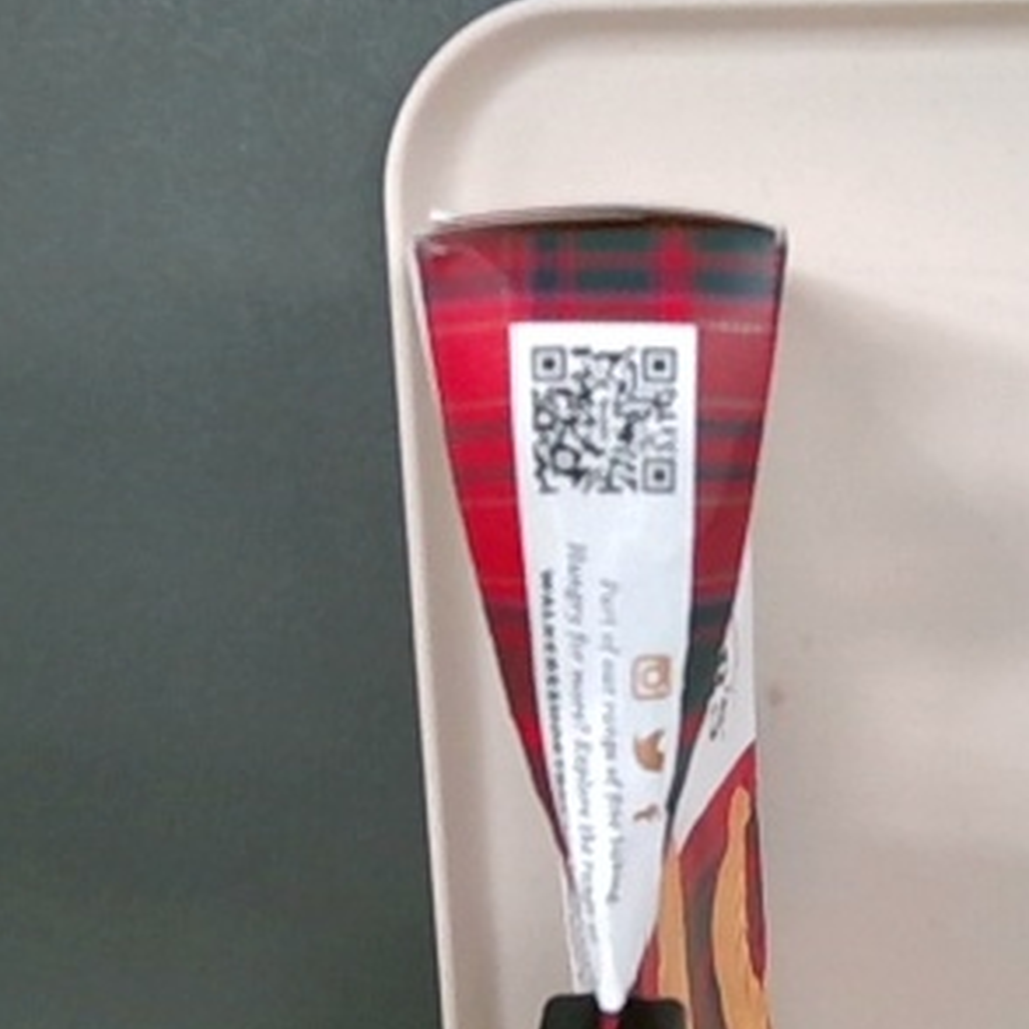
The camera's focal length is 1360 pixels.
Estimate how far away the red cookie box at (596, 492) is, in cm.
14.5
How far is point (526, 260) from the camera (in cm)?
14.1
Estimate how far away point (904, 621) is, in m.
0.266
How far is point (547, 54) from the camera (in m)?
0.242
